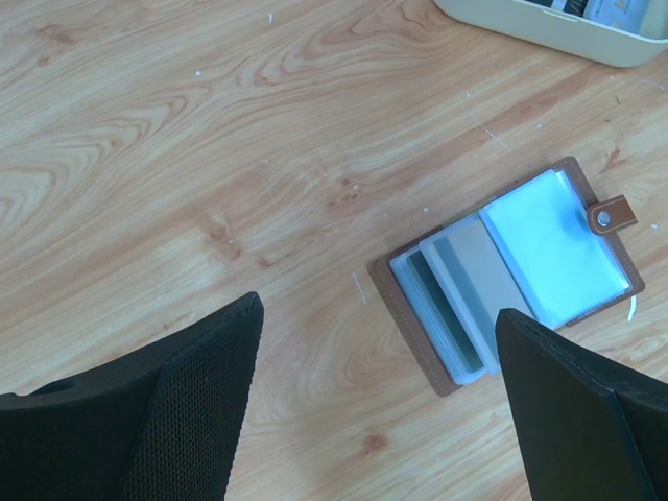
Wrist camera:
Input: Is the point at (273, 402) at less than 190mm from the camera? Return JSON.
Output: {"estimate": false}
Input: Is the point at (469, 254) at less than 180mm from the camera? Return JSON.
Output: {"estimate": false}
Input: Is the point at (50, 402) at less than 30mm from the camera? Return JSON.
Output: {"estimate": false}
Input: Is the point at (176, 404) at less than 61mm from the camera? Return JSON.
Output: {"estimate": false}
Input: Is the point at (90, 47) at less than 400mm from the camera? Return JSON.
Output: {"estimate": true}
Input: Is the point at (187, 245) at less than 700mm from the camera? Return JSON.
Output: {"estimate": true}
